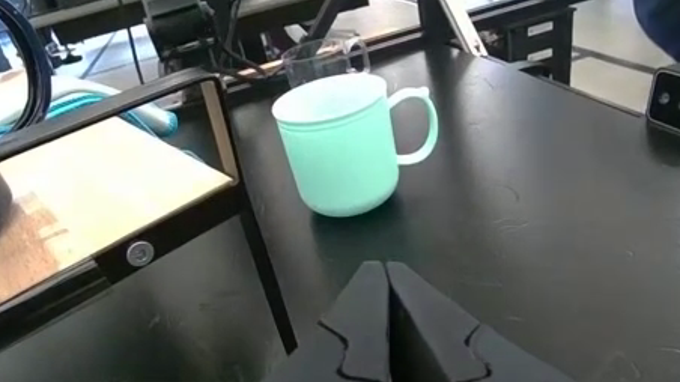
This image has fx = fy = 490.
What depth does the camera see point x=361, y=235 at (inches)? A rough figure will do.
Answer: About 14 in.
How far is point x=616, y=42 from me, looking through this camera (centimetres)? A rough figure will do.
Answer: I'd say 262 cm.
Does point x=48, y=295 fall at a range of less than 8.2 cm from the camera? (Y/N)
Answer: N
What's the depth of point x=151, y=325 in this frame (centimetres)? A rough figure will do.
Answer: Roughly 32 cm.
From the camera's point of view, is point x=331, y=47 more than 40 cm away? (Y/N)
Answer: Y
